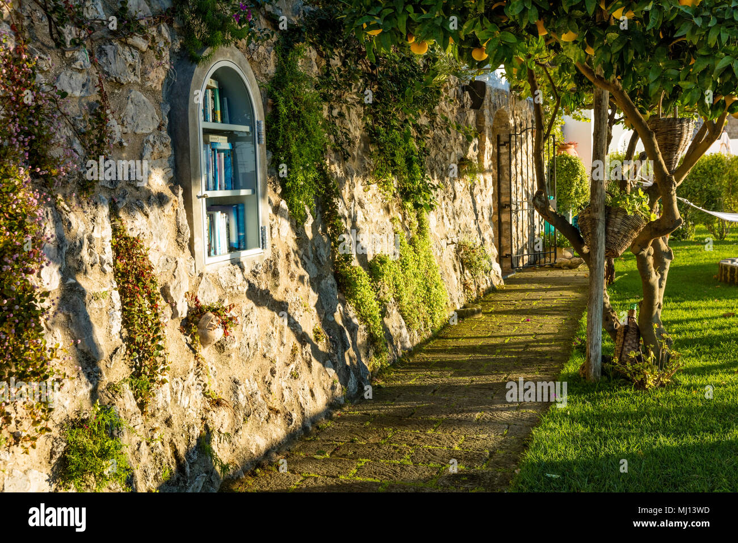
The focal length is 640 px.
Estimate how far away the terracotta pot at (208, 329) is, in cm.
386.1
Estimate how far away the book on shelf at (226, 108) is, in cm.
450.4
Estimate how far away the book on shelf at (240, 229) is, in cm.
466.0
